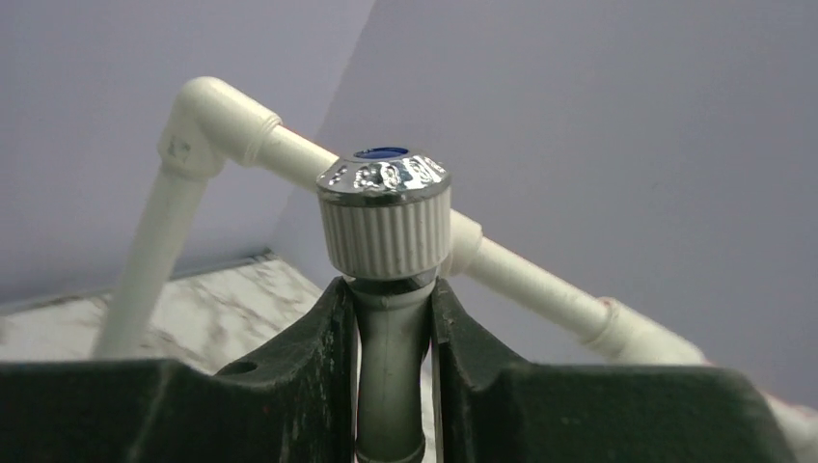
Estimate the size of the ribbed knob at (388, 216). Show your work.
True size ≈ 3.7 cm
Endpoints: (378, 149), (399, 278)
Size in pixels = sqrt((399 - 378)^2 + (278 - 149)^2) = 131 px
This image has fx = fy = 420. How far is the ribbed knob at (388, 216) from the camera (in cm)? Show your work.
Depth = focal length * true size / size in pixels = 420 * 3.7 / 131 = 11.9 cm
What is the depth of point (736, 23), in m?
0.535
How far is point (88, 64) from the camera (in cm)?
44.7
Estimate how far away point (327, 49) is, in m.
0.728
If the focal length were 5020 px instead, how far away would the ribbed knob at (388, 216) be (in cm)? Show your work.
Depth = focal length * true size / size in pixels = 5020 * 3.7 / 131 = 141.8 cm
